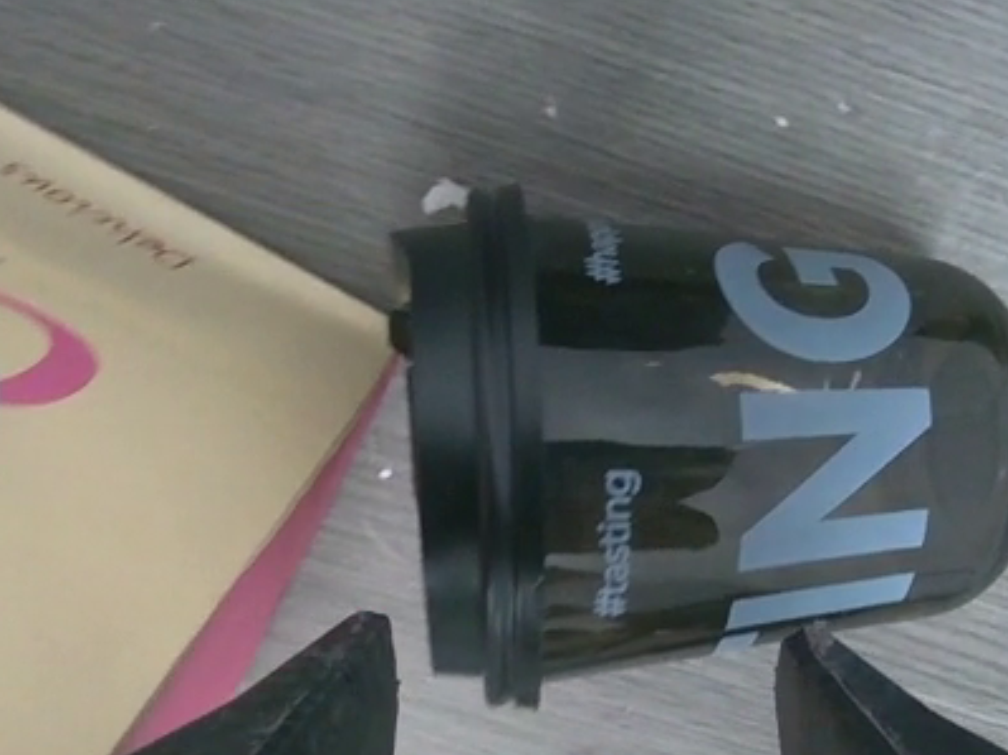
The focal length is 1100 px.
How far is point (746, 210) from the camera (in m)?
0.22
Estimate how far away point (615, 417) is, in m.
0.15
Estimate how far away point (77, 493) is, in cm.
14.3
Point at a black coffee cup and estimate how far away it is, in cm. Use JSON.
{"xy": [726, 415], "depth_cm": 15.4}
